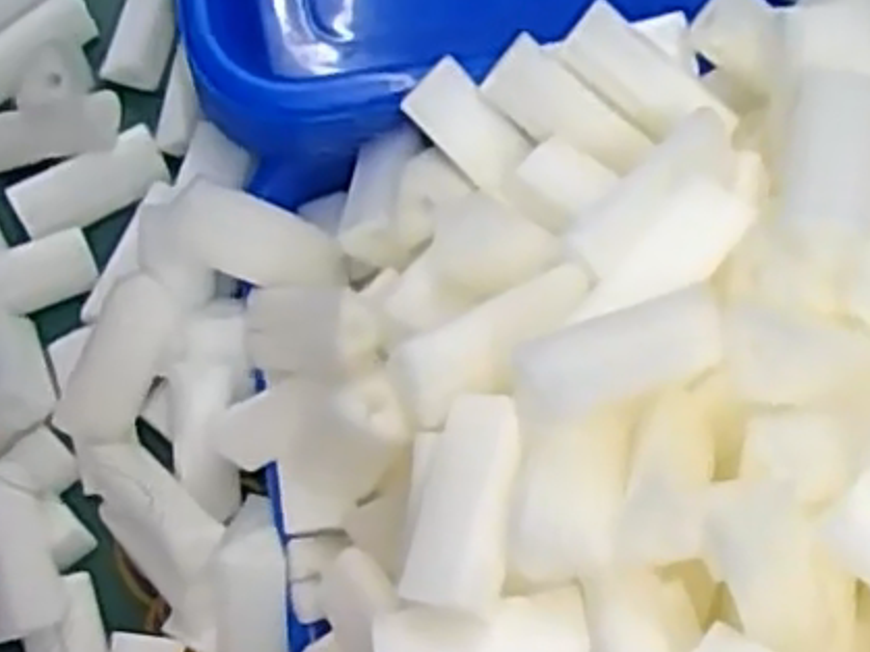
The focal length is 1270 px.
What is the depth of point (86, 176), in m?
0.37
